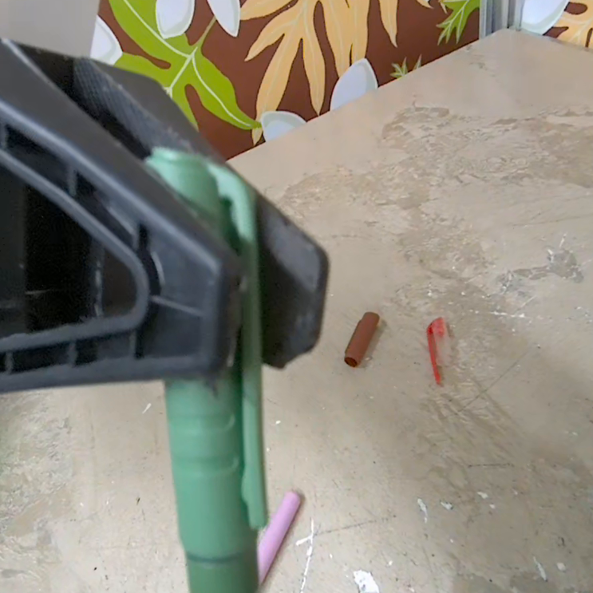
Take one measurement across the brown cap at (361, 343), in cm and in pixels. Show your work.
Real size ≈ 4.4 cm
Opposite edges: (351, 366), (376, 312)
Size in the image = √((376 - 351)² + (366 - 312)²) = 60 px
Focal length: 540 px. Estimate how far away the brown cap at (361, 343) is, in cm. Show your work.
Distance from the camera = focal length × real size / size in the image = 540 × 4.4 / 60 = 39.6 cm
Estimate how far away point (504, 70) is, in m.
0.591
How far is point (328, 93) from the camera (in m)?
0.678
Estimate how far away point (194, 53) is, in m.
0.593
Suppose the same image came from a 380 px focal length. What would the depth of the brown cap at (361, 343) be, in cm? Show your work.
Distance from the camera = focal length × real size / size in the image = 380 × 4.4 / 60 = 27.9 cm
